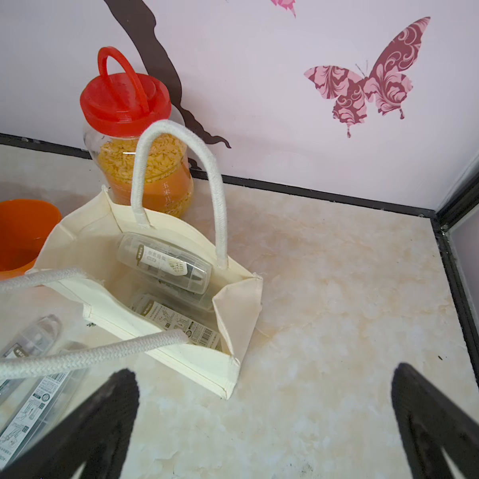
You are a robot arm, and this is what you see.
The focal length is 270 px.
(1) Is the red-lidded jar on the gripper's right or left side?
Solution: left
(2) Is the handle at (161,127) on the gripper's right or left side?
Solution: left
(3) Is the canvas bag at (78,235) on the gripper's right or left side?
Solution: left
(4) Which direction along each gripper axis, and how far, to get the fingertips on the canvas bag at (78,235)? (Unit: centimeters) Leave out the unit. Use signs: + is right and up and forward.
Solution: [-22.2, -5.8, 21.8]
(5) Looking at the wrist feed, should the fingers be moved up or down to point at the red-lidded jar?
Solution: up
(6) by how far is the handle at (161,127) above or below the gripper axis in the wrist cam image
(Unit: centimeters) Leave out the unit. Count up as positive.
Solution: 5.9
